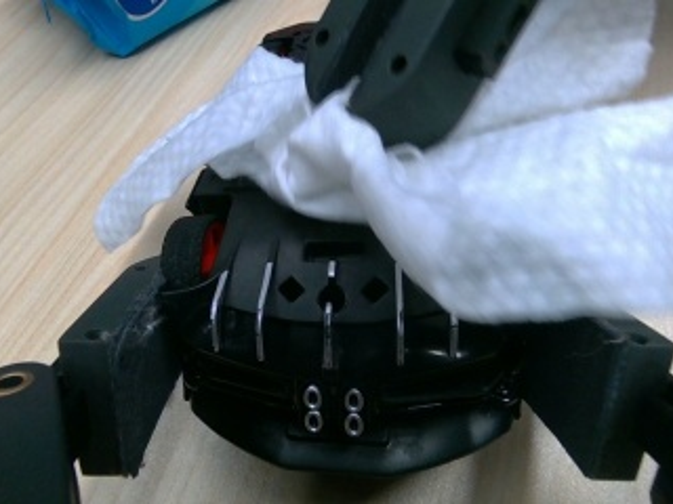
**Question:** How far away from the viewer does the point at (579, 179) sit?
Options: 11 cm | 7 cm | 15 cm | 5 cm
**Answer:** 7 cm

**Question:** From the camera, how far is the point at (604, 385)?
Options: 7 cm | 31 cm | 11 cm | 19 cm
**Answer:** 7 cm

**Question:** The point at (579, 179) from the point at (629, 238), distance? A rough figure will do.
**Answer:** 1 cm

